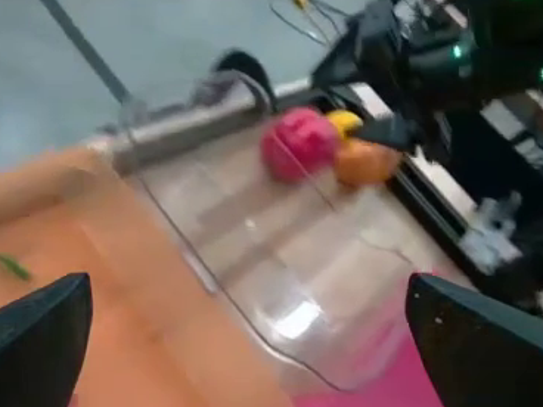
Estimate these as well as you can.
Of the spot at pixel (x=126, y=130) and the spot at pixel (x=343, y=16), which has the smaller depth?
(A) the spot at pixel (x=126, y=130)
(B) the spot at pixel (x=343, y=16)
A
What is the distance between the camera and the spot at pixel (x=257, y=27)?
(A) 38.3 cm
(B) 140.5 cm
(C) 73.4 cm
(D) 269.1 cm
D
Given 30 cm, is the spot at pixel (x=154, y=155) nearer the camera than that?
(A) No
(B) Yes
A
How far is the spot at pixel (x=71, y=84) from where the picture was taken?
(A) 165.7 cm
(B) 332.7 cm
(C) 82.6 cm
A
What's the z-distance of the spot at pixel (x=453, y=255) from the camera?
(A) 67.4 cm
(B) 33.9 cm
A
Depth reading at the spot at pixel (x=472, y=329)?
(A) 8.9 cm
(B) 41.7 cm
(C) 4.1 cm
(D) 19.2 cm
A
